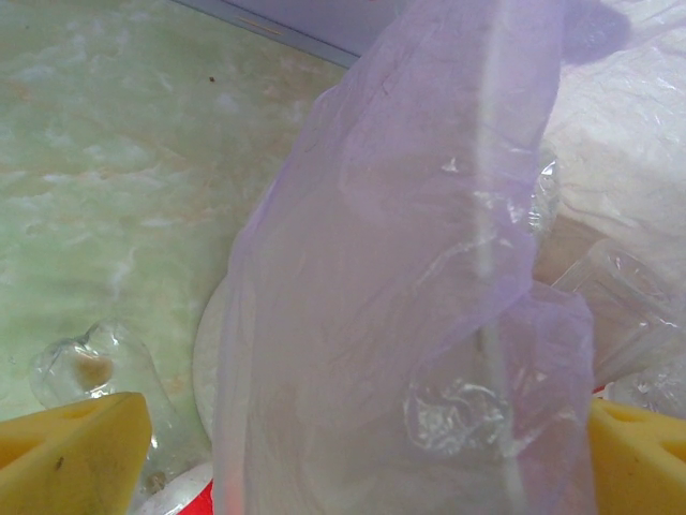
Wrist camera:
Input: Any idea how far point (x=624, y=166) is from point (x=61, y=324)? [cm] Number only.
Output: 35.6
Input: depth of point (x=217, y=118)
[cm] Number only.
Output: 36.6
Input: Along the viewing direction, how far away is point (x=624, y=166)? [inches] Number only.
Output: 8.9
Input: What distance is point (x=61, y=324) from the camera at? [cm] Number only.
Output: 27.7
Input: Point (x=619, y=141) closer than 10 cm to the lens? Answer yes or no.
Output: no
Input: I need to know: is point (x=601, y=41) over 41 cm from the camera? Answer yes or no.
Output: no
